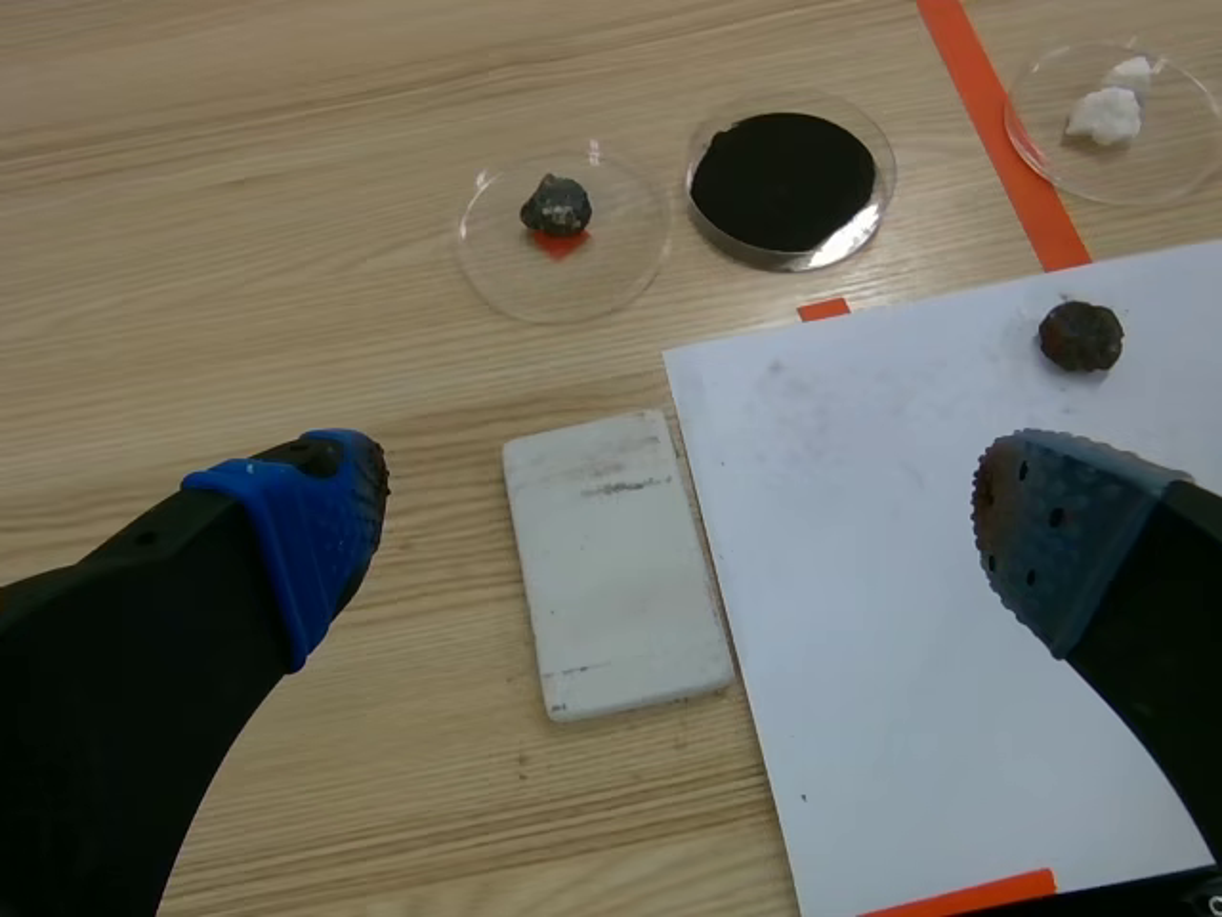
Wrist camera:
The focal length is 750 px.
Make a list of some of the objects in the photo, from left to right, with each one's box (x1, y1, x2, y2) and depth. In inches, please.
1. clear petri dish: [458, 139, 670, 323], 12.5 in
2. dark rock: [519, 174, 592, 237], 12.1 in
3. white paper sheet: [666, 243, 1222, 917], 9.5 in
4. black powder: [689, 113, 876, 252], 12.6 in
5. orange tape strip: [798, 298, 850, 323], 11.9 in
6. orange tape strip: [916, 0, 1090, 271], 12.1 in
7. clear petri dish: [1004, 42, 1222, 204], 12.4 in
8. dark rock: [1039, 300, 1125, 373], 10.7 in
9. white rock: [1065, 86, 1142, 145], 12.2 in
10. white rock: [1102, 55, 1153, 96], 12.5 in

